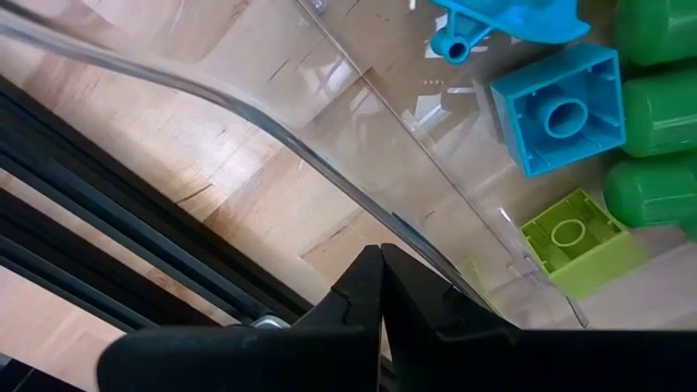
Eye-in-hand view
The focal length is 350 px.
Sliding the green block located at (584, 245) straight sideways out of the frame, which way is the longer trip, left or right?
left
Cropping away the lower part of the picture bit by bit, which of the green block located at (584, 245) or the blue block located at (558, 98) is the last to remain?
the blue block
